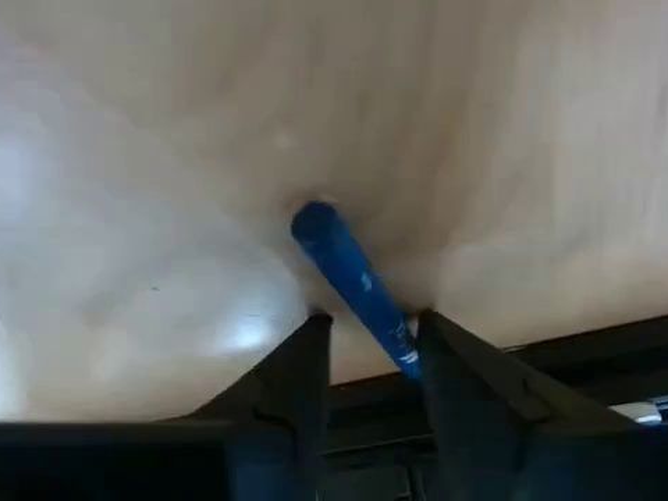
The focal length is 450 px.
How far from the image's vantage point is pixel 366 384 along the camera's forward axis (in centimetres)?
12.7

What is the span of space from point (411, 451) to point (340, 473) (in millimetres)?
23

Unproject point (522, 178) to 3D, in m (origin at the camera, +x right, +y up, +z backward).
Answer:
(0.027, 0.010, -0.064)

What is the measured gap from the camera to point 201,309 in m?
0.083

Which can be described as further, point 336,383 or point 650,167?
point 336,383

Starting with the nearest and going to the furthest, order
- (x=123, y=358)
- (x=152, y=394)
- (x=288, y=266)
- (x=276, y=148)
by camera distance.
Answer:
1. (x=276, y=148)
2. (x=288, y=266)
3. (x=123, y=358)
4. (x=152, y=394)

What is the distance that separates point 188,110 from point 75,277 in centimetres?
3.9

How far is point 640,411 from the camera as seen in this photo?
4.67 inches

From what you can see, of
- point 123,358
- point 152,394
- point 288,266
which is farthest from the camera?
point 152,394

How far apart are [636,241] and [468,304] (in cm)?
3.2

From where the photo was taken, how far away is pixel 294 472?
61mm

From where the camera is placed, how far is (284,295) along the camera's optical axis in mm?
84

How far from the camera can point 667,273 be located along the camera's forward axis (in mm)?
94

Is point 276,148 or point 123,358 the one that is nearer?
point 276,148

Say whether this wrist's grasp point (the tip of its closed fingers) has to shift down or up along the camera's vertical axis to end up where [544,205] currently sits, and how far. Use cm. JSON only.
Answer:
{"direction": "up", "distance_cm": 2.6}

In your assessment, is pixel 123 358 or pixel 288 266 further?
pixel 123 358

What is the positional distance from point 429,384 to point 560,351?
4.5 cm

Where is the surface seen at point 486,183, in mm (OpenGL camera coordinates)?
(21, 9, -64)

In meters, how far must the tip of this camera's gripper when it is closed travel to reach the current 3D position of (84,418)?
0.092

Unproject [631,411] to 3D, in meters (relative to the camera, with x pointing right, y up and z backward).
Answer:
(0.079, -0.043, -0.119)

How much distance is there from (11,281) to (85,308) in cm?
1.2

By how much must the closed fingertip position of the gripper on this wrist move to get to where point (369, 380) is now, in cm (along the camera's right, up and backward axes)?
(0.1, -1.7, -1.8)

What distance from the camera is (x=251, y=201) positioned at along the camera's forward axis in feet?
0.199

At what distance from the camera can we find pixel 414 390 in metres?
0.131

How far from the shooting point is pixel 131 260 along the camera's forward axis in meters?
0.069

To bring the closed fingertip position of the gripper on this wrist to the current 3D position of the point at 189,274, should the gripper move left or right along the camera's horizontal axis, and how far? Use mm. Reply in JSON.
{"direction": "left", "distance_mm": 33}
